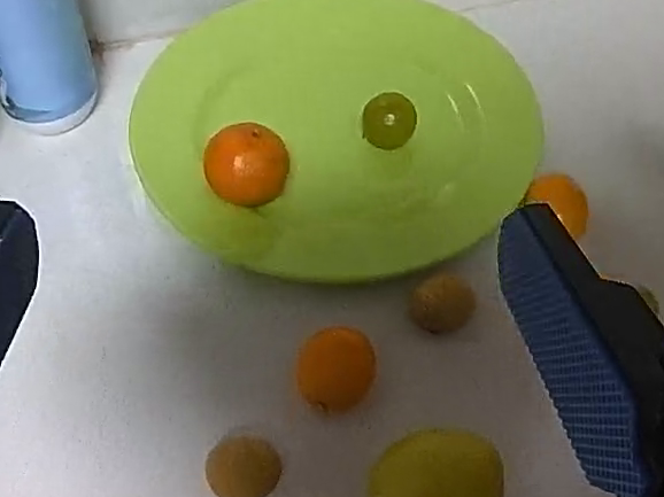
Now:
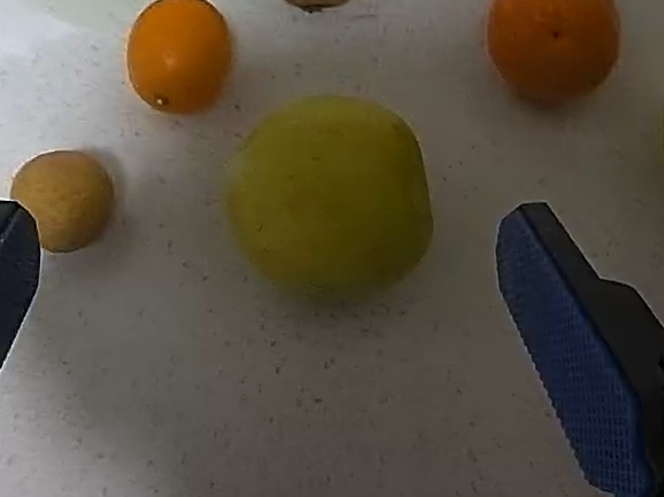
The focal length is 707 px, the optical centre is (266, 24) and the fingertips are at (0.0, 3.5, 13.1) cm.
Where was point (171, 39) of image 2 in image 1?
[331, 363]
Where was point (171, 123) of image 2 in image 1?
[322, 418]
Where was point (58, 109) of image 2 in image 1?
[230, 392]
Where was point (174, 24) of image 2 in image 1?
[334, 352]
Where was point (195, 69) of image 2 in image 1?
[348, 388]
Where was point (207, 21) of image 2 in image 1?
[360, 350]
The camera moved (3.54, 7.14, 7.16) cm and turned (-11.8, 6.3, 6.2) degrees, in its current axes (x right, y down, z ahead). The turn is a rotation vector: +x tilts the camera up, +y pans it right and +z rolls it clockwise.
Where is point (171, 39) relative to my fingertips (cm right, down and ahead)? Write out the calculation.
In image 1: (331, 363)
Lens distortion: too large to triangulate
Depth by eye ≈ 20.0 cm
Right of the camera = (x - centre x) · depth / focal length = (171 - 266) · 20.0 / 707 = -2.7 cm
Down from the camera = (y - centre y) · depth / focal length = (39 - 24) · 20.0 / 707 = 0.4 cm
From the fingertips = (right, down, depth) - fingertips = (-2.7, 0.4, 20.0) - (0.0, 3.5, 13.1) = (-2.7, -3.1, 6.9) cm
If I closed now, would that point be between the fingertips? no
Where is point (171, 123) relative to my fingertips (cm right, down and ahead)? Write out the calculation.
In image 1: (322, 418)
Lens distortion: too large to triangulate
Depth by eye ≈ 21.3 cm
Right of the camera = (x - centre x) · depth / focal length = (171 - 266) · 21.3 / 707 = -2.9 cm
Down from the camera = (y - centre y) · depth / focal length = (123 - 24) · 21.3 / 707 = 3.0 cm
From the fingertips = (right, down, depth) - fingertips = (-2.9, 3.0, 21.3) - (0.0, 3.5, 13.1) = (-2.9, -0.5, 8.2) cm
If I closed now, would that point be between the fingertips? no
